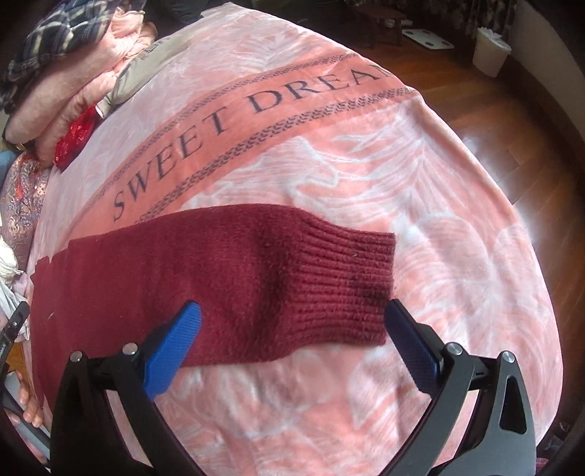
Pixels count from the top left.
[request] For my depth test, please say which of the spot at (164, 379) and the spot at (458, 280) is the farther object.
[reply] The spot at (458, 280).
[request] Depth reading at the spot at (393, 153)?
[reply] About 146 mm.
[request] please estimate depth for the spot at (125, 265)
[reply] About 143 mm.
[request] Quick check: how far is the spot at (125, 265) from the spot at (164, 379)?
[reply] About 119 mm.
